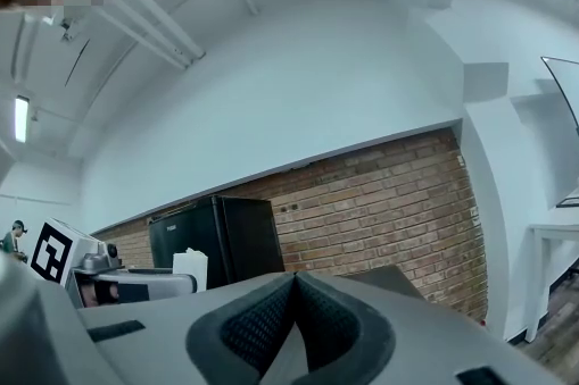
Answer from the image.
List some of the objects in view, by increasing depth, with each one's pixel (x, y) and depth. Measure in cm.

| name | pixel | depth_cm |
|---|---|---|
| white paper bag | [192, 262] | 17.7 |
| black mini fridge | [238, 236] | 52.7 |

